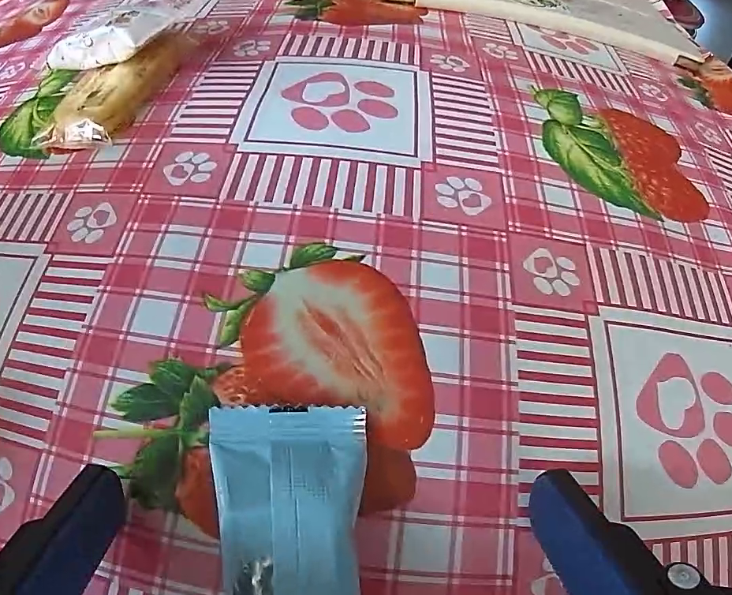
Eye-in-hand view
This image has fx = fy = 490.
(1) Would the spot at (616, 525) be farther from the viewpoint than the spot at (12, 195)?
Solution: No.
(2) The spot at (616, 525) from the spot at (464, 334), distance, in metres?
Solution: 0.069 metres.
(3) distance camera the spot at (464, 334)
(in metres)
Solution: 0.135 metres.
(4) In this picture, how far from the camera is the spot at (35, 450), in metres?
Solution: 0.105 metres.
